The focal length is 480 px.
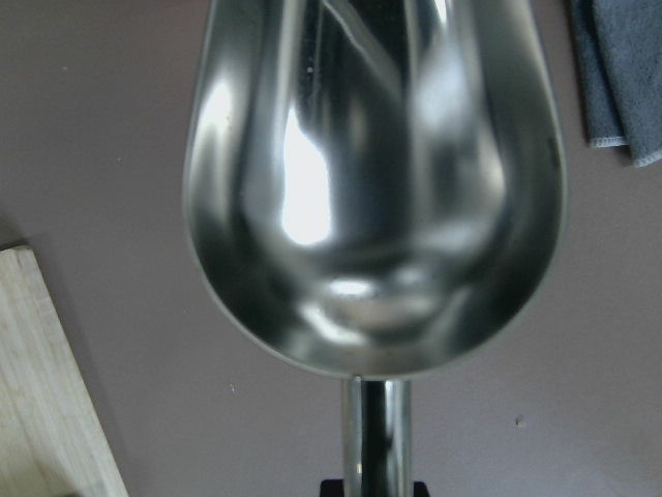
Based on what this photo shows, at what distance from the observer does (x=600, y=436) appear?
0.328 metres

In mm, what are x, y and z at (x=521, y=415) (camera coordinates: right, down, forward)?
(129, 115, 326)

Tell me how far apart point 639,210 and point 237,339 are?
27.7 cm

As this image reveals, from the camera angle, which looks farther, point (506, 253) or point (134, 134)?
point (134, 134)

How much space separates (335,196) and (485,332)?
5.3 cm

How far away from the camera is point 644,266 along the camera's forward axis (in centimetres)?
31.6

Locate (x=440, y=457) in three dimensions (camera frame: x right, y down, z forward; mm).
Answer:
(74, 144, 328)

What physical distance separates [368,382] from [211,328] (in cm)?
21.8

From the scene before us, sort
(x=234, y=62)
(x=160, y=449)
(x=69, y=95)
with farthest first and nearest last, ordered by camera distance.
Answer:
(x=160, y=449), (x=69, y=95), (x=234, y=62)

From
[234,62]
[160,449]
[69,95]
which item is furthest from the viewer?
[160,449]

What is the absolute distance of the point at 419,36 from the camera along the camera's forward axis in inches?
4.97

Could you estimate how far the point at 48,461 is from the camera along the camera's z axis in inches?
12.01

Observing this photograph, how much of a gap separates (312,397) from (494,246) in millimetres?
222

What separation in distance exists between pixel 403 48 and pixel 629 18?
0.805ft

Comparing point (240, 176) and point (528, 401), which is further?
point (528, 401)

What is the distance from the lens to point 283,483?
1.074 feet

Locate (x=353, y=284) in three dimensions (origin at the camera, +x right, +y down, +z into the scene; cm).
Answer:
(0.6, 1.0, 12.9)

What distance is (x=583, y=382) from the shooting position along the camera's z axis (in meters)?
0.324

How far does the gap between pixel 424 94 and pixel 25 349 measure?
0.293m

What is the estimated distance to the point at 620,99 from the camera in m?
0.297

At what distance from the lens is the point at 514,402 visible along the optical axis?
32.4 cm

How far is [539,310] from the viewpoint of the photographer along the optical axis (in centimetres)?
31.8

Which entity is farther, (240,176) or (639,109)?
(639,109)
